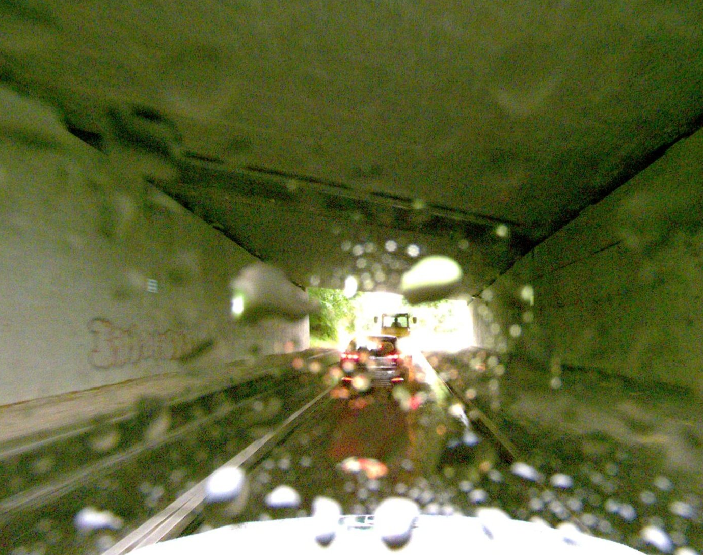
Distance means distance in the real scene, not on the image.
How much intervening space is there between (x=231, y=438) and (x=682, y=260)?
10231 mm

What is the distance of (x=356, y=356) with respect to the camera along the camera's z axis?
11311mm

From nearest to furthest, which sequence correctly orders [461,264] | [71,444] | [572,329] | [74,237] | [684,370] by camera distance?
1. [71,444]
2. [684,370]
3. [74,237]
4. [572,329]
5. [461,264]

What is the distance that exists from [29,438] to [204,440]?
7.98 ft

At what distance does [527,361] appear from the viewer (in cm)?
2100

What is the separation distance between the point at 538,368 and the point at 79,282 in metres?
14.3

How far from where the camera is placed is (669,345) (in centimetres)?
1117

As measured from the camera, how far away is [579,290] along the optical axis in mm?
17150

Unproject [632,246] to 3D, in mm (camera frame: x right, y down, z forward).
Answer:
(7616, -817, 13216)

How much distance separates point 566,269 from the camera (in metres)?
18.6

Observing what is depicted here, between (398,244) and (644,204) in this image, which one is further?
(398,244)

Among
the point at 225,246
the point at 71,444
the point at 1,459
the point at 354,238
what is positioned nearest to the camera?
the point at 1,459

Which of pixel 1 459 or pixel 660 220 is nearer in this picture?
pixel 1 459

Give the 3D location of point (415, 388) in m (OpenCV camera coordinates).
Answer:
(1.74, 2.96, 12.93)

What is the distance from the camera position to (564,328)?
18.8 metres

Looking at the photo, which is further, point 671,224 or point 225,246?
point 225,246

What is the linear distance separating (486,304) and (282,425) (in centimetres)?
3118

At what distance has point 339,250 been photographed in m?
26.8

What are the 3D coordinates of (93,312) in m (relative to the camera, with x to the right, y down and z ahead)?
(-6.45, 0.92, 12.63)

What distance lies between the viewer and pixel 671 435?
236 inches

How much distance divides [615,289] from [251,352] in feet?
56.3

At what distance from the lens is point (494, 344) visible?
3347 centimetres

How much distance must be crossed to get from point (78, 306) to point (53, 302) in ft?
2.73
